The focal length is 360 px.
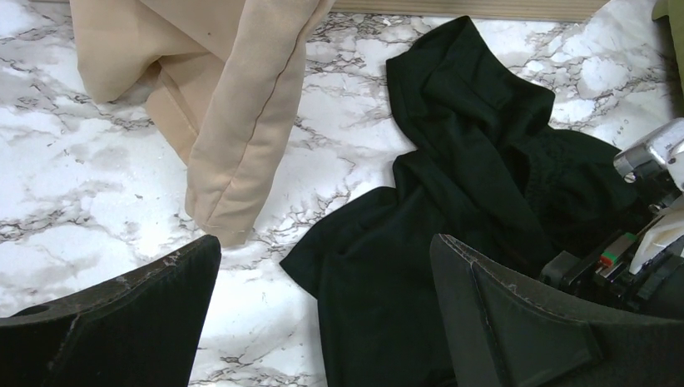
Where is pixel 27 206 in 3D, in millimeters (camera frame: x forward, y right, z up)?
(275, -242, -10)

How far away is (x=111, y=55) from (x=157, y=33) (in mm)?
38

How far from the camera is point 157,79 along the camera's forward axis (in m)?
0.30

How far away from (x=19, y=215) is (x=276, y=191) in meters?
0.19

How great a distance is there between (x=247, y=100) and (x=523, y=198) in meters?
0.26

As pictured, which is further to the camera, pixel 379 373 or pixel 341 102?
pixel 341 102

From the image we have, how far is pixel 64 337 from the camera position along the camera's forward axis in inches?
2.52

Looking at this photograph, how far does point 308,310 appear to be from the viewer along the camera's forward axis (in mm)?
299

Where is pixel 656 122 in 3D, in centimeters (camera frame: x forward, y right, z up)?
(41.6, 37.0, 8.3)

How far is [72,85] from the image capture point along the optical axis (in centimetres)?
30.0

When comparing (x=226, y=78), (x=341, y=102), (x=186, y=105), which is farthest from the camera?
(x=341, y=102)

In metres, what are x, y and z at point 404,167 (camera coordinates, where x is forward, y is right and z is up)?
(0.321, 0.056, 0.023)

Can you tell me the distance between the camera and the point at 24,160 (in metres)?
0.28

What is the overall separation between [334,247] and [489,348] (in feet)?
0.68

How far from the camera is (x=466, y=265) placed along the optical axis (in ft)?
0.36

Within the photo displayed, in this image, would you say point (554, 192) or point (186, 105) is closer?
point (186, 105)

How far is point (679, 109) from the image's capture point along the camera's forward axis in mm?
427

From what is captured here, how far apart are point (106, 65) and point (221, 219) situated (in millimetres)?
141

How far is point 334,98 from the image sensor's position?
34.3 centimetres

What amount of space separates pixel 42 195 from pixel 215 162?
169mm

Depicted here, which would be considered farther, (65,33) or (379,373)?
(65,33)

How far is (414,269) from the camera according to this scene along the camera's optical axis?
30.5 cm

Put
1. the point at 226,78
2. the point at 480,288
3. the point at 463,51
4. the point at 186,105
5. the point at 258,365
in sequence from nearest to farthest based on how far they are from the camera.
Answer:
the point at 480,288 < the point at 226,78 < the point at 258,365 < the point at 186,105 < the point at 463,51
